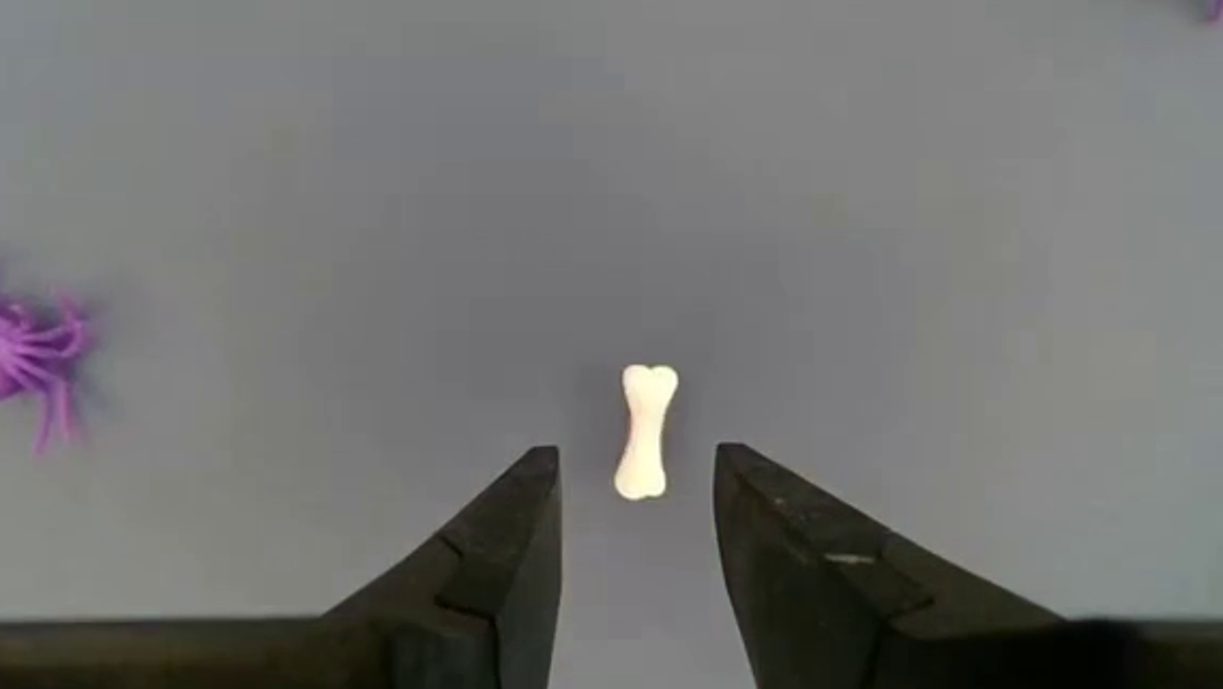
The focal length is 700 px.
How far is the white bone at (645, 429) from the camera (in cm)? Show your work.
Actual span ~ 2.5 cm
Opposite edges: (640, 500), (651, 367)
Apparent span = sqrt((651 - 640)**2 + (500 - 367)**2) = 133 px
Distance = focal length * actual span / apparent span = 700 * 2.5 / 133 = 13.2 cm
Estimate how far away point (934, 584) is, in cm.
6.4
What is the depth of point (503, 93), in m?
0.110
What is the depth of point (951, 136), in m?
0.115
